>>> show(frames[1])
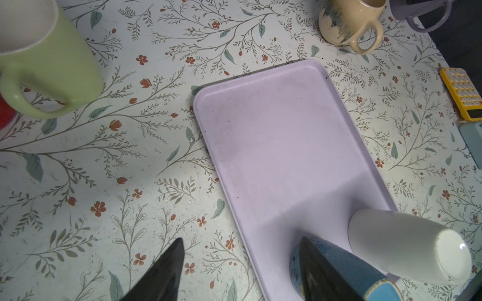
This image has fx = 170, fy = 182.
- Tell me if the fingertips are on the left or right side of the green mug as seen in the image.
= right
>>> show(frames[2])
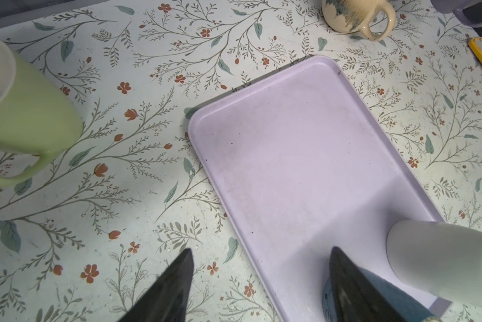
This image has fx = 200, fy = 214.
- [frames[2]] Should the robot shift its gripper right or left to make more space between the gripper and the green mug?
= right
